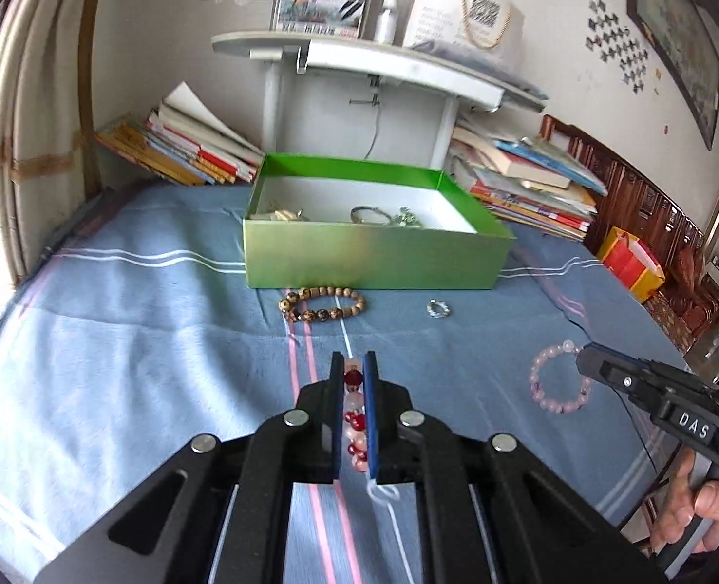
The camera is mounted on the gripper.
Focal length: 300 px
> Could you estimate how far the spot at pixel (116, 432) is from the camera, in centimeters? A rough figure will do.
14cm
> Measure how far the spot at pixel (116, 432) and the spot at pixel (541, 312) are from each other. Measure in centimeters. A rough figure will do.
44cm
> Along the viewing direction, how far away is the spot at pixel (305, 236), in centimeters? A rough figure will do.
24cm
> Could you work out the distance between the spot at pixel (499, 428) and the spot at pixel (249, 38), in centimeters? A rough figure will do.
45cm
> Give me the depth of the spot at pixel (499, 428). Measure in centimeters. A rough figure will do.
20cm
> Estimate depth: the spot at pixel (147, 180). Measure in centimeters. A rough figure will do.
41cm
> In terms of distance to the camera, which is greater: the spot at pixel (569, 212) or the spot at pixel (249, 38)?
The spot at pixel (569, 212)
